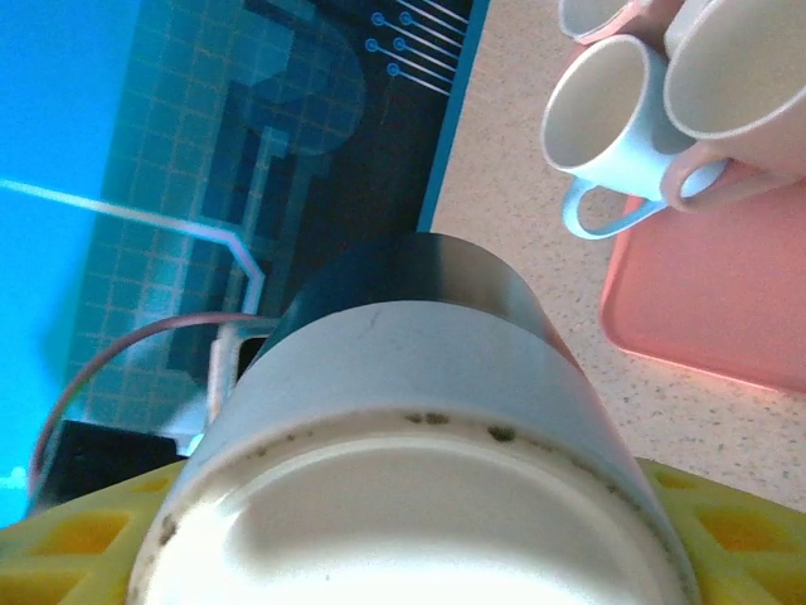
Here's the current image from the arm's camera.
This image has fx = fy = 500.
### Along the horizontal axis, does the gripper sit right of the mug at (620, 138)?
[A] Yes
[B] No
B

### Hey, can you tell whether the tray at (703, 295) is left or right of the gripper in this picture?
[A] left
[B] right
B

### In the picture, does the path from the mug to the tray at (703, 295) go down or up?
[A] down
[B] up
A

